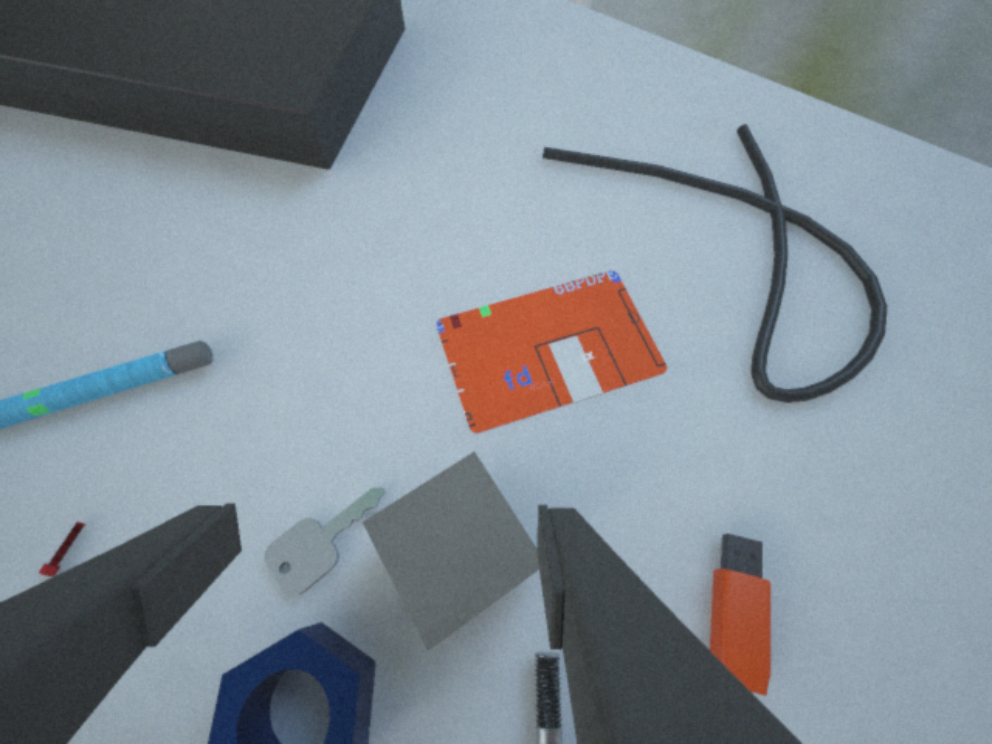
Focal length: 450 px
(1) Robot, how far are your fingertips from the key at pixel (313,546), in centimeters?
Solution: About 7.8 cm
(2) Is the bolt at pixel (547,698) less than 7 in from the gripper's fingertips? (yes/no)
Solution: Yes
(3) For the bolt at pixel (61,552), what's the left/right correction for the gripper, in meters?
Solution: 0.126 m to the left
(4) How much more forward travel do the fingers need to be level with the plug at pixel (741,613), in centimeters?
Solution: About 3.7 cm
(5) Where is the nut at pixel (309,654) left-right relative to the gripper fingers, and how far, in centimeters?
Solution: 3.1 cm to the left
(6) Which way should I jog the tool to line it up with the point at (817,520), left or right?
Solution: Right
